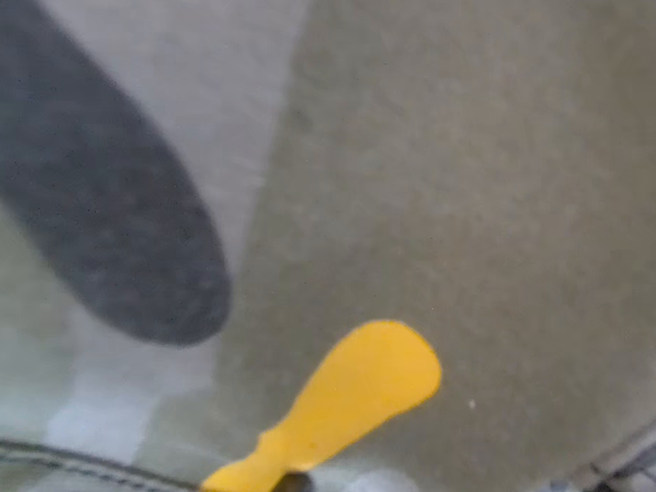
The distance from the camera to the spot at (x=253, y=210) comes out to 7 cm.
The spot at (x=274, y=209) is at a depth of 7 cm.
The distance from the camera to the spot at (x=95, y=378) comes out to 9 cm.
